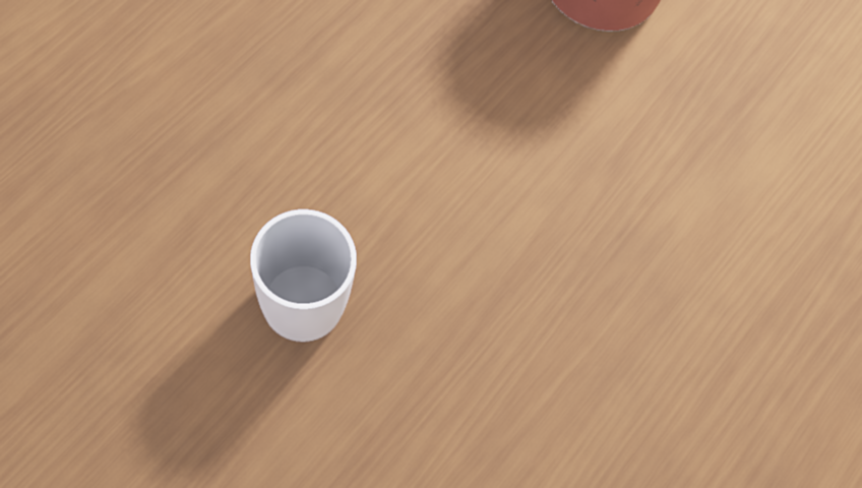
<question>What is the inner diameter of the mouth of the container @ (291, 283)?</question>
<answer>43mm</answer>
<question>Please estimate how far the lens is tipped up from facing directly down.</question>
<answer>21°</answer>
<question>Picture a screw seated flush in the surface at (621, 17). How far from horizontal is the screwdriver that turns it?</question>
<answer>0°</answer>
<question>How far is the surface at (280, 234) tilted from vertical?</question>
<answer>1°</answer>
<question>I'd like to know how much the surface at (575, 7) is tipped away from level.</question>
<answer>90°</answer>
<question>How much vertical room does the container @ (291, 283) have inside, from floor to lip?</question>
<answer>67mm</answer>
